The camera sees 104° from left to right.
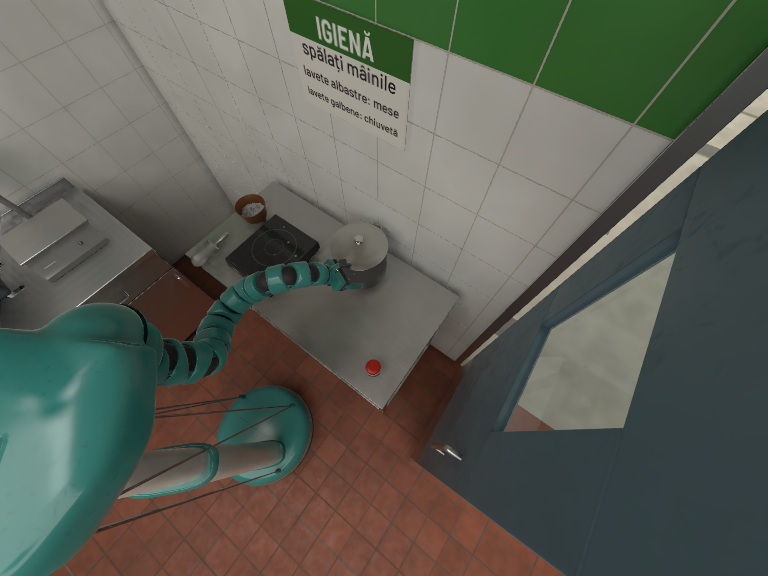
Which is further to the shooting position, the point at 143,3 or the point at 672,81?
the point at 143,3

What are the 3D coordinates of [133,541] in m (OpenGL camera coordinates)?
(-1.408, -1.425, -1.705)

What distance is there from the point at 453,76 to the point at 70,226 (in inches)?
71.90

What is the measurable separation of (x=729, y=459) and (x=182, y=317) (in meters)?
2.329

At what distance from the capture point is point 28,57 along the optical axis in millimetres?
1327

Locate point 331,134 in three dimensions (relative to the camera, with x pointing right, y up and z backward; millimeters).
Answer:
(-194, 567, -1119)

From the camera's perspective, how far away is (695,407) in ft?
0.883

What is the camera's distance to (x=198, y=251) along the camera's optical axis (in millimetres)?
1461

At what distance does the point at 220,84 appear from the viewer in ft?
4.352

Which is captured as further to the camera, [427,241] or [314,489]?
[314,489]

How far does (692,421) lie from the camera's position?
0.867 feet

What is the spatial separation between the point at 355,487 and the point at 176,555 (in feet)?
3.372

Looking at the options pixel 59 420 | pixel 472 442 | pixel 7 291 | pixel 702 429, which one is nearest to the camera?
pixel 702 429

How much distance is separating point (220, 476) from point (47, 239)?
1.376m

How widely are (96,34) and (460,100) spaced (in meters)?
1.885

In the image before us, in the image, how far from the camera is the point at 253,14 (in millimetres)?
921

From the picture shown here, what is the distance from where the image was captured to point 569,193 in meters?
0.737

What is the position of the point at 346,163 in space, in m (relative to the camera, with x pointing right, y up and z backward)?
(-0.148, 0.491, -1.196)

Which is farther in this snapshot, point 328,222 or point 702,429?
point 328,222

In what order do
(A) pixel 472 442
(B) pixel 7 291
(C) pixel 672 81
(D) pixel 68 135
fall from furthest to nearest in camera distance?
(D) pixel 68 135
(B) pixel 7 291
(A) pixel 472 442
(C) pixel 672 81

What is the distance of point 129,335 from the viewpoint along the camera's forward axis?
22.15 inches

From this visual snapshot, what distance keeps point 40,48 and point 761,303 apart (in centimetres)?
239.4

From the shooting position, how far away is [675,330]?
34.8 cm
